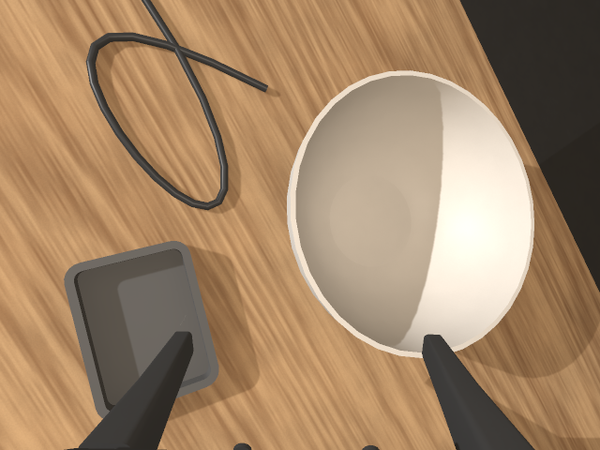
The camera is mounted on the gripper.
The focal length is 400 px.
What depth does the camera see the tray near x=138, y=318 at (millimeters)? A rough figure will do. Number only. 247
Now determine: the surface at x=164, y=139 or the surface at x=588, y=307, which is farther from the camera? surface at x=588, y=307
I need to know if the bowl near x=411, y=213 is closer than 200 millimeters to the camera. (yes/no) No.
Nearer to camera: the surface at x=16, y=39, or the surface at x=354, y=415? surface at x=16, y=39
How far would I have to move to get from the bowl near x=411, y=213 to the tray near x=138, y=318 in a straight line (millimeters)? A rough figure will do. Number only. 210
Estimate depth: the surface at x=322, y=230. Report lengths in millimeters. A rough figure will do. Number only. 289
Distance of the surface at x=56, y=112 from the lens (millimeters)? A rough figure will do. Number only. 244
Depth estimate for the surface at x=270, y=410, please. Report lengths in millimeters. A rough figure will do. Number only. 272
